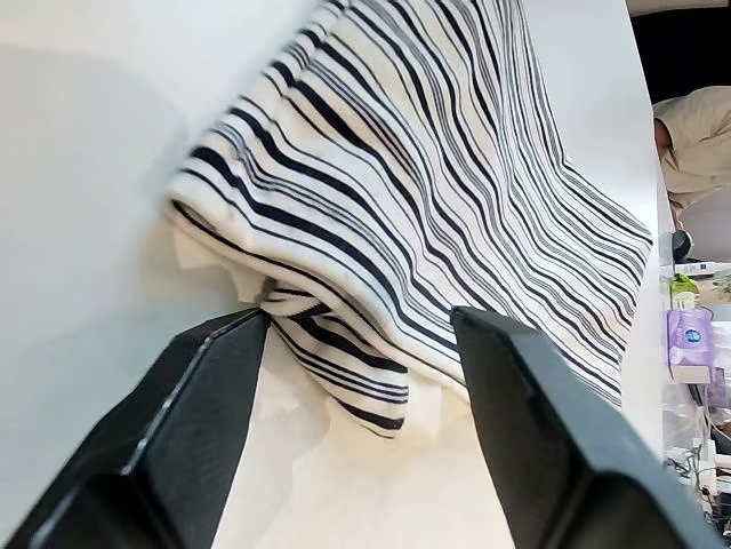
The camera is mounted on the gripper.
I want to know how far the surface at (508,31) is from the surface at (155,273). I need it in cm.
20.3 centimeters
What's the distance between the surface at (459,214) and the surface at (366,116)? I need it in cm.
6.6 centimeters
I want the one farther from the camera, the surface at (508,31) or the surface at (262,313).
the surface at (508,31)
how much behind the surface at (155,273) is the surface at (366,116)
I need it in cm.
2.6 centimeters
